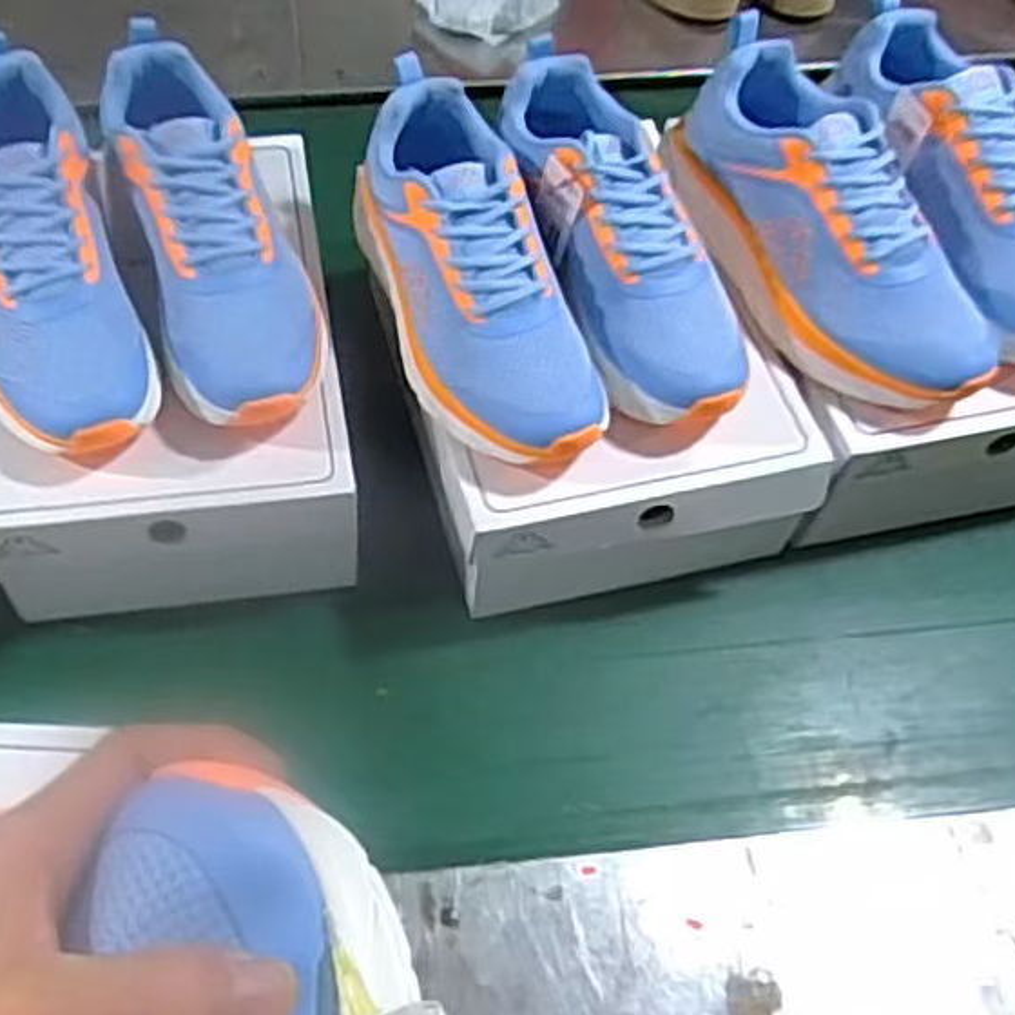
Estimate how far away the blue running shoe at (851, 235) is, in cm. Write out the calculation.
Opposite edges: (737, 17), (943, 404)
Actual span across the line of sight ≈ 29.2 cm
Span in pixels = √((943 − 737)² + (404 − 17)²) = 438 px
Focal length ≈ 1100 px
Distance = focal length × actual span ÷ span in pixels = 1100 × 29.2 ÷ 438 = 73.3 cm
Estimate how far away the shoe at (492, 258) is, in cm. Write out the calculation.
Opposite edges: (396, 57), (556, 465)
Actual span across the line of sight ≈ 28.1 cm
Span in pixels = √((556 − 396)² + (465 − 57)²) = 438 px
Distance = focal length × actual span ÷ span in pixels = 1100 × 28.1 ÷ 438 = 70.6 cm
